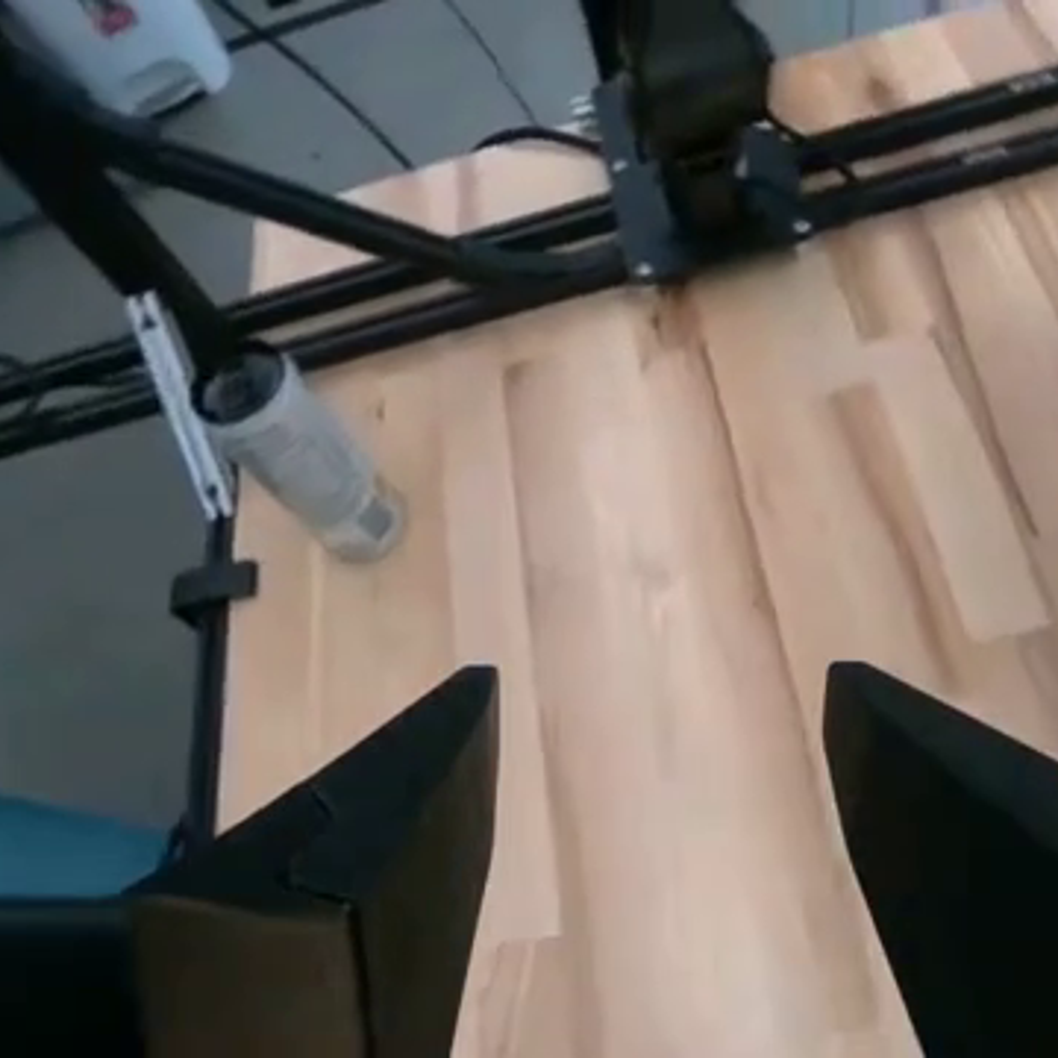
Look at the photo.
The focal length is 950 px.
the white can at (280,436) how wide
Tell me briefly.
The estimated width of the white can at (280,436) is 53 mm.
